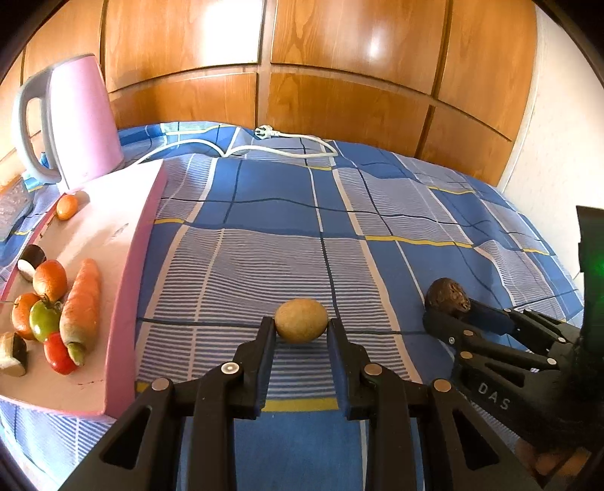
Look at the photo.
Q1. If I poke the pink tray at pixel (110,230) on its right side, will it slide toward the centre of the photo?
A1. no

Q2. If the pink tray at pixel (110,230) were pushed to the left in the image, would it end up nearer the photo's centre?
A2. no

